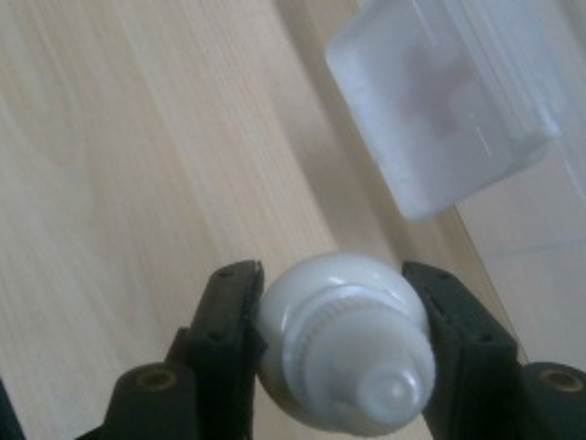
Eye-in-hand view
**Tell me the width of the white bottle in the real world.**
2.7 cm

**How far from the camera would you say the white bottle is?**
7.1 cm

